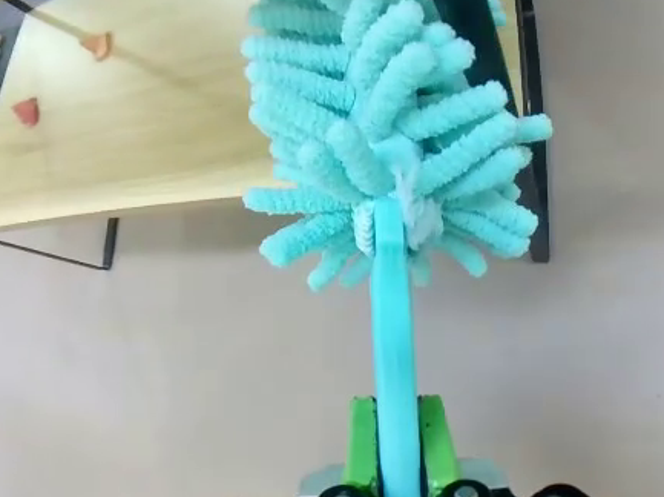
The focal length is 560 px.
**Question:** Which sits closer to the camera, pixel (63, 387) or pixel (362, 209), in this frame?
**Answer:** Going with pixel (362, 209).

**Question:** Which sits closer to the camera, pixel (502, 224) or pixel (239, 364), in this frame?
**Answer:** Going with pixel (502, 224).

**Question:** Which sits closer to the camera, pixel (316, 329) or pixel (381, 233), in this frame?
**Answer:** Going with pixel (381, 233).

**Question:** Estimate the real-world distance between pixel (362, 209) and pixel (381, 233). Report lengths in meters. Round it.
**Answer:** About 0.01 m apart.

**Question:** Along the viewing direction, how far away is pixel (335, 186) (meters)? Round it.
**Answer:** 0.14 m or so.

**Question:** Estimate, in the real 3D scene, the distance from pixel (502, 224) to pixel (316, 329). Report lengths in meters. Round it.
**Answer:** About 0.28 m.

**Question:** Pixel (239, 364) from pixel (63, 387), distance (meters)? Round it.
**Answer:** The distance is about 0.22 m.

